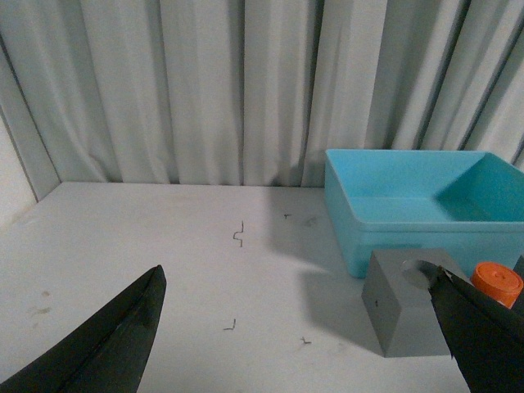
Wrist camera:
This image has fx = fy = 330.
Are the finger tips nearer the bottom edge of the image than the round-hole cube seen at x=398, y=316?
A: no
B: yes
A
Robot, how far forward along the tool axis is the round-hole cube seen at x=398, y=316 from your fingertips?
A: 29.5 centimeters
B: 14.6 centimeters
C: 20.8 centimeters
B
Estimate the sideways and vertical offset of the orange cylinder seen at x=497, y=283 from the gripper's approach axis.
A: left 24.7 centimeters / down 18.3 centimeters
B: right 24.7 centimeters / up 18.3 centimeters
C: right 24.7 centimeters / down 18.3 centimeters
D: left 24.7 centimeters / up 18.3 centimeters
C
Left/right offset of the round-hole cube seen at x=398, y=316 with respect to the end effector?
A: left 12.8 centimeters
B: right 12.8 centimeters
B
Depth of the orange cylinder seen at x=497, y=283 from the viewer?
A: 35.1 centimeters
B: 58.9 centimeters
A
